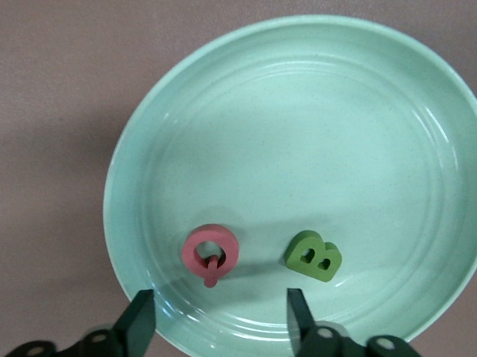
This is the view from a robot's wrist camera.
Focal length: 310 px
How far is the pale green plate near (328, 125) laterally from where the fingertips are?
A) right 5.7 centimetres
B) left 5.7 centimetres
A
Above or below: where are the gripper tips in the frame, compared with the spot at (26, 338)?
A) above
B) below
A
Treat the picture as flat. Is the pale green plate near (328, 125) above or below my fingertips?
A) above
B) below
A
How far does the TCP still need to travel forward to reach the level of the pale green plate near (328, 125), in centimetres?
0.8 centimetres
